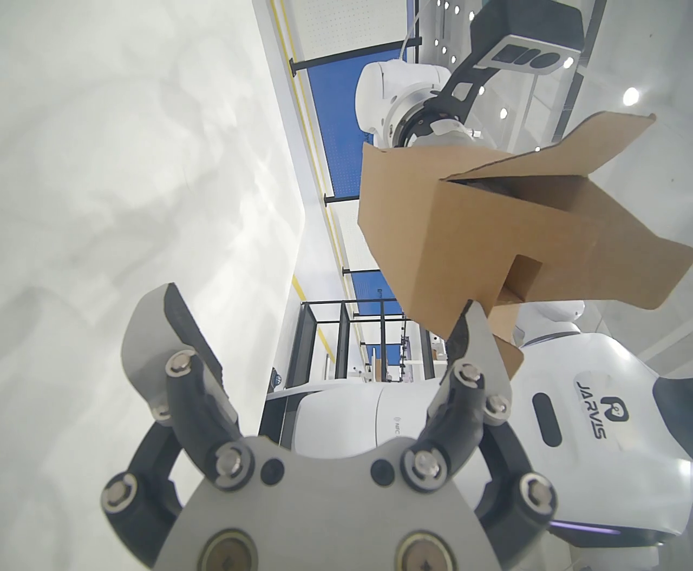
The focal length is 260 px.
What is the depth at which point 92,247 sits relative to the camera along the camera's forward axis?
0.156m

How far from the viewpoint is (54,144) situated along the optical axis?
0.131 meters

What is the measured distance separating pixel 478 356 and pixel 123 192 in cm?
23.7

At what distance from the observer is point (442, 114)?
0.765ft

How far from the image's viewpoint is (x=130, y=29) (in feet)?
0.568

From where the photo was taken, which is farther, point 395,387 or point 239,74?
point 395,387

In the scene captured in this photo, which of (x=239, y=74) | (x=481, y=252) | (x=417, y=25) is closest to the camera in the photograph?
(x=481, y=252)

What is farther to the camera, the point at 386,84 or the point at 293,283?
the point at 293,283

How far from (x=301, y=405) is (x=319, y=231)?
2.750 meters

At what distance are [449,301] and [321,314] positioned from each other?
2.836 m

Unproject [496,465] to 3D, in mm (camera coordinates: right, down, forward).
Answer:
(47, 50, 71)

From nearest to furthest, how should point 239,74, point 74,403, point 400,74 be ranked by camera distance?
point 74,403 < point 400,74 < point 239,74

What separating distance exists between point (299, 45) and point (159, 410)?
3034 millimetres

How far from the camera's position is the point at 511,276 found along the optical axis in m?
0.169

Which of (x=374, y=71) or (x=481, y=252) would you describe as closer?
(x=481, y=252)

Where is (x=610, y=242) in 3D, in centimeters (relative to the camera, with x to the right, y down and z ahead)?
(13.8, -2.4, 11.8)

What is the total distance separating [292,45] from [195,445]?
10.026ft

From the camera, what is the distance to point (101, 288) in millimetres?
161

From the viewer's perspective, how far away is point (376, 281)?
14.079 feet

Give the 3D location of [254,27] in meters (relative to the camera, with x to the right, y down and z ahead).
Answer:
(-0.118, -0.407, 0.374)

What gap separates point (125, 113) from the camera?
6.95 inches

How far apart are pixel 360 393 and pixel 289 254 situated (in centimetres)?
32.6

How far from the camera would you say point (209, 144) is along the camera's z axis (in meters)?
0.275
